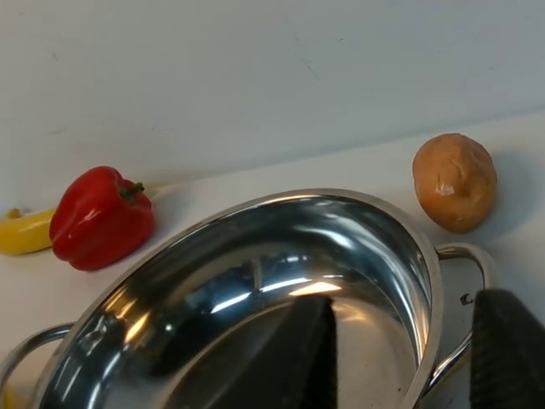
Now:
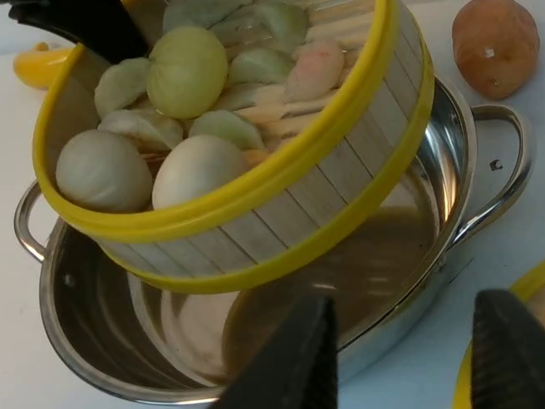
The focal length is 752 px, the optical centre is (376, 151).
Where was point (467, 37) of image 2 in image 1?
[427, 177]
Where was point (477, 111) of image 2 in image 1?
[440, 251]
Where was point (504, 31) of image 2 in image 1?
[461, 168]
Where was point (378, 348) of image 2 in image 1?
out of view
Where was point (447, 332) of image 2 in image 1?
out of view
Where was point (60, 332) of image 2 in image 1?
out of view
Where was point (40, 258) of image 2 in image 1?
out of view
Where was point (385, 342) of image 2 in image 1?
out of view
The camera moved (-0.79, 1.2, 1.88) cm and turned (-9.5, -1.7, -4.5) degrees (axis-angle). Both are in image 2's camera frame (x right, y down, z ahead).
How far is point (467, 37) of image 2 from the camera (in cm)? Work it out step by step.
In image 1: (427, 177)
Lens distortion: small
With the camera's turn undone = (427, 177) rotated by (9.5, 1.7, 4.5) degrees = (453, 57)
Disparity in y = 57 − 37 = 20 px
Pixels from centre = 57 − 151 = -94 px
Depth = (focal length × move down − pixels from centre × move ahead) / disparity = (752 × 1.2 − (-94) × 1.88) / 20 = (902.4 − (-176.72)) / 20 = 1079.12 / 20 = 54.0 cm
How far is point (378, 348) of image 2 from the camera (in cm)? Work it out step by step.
In image 1: out of view, so can't triangulate
Depth ≈ 39.9 cm
